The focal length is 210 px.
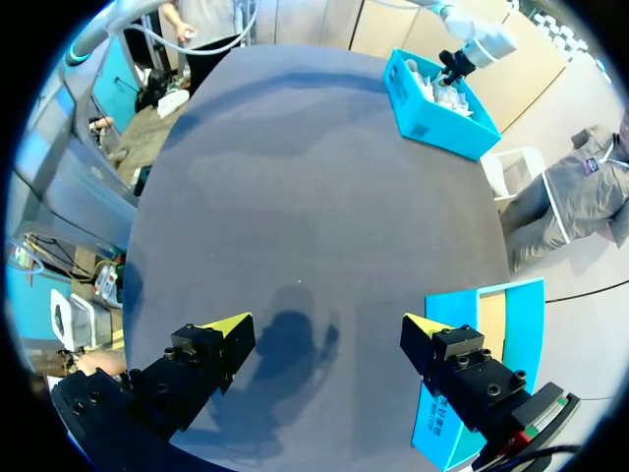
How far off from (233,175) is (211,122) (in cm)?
20.9

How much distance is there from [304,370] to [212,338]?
29.3 cm

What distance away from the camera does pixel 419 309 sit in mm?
362

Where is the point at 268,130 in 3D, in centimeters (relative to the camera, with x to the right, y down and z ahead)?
(-14.0, -26.3, 42.4)

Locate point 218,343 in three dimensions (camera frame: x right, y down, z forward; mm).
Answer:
(-46, 43, 71)

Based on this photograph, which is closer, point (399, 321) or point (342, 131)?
point (399, 321)

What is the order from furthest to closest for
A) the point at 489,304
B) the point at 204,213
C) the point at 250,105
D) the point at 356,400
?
1. the point at 250,105
2. the point at 489,304
3. the point at 204,213
4. the point at 356,400

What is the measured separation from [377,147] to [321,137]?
0.447 ft

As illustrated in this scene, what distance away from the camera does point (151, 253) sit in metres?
0.308

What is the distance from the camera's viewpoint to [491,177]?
1031mm

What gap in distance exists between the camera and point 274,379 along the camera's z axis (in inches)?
11.44

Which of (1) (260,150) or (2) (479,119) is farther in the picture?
(2) (479,119)

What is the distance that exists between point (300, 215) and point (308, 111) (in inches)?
11.82

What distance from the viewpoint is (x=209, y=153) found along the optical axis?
1.267ft

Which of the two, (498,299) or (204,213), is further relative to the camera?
(498,299)

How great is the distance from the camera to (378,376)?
0.316 meters

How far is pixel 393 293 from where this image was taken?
1.192 ft

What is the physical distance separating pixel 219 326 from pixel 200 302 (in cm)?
28.4

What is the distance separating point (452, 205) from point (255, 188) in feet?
1.505

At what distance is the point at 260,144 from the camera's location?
41.0cm

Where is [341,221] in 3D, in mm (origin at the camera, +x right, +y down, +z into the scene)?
(25, -38, 386)

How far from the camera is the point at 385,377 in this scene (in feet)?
1.040

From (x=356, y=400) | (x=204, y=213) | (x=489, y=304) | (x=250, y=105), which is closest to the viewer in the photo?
(x=356, y=400)
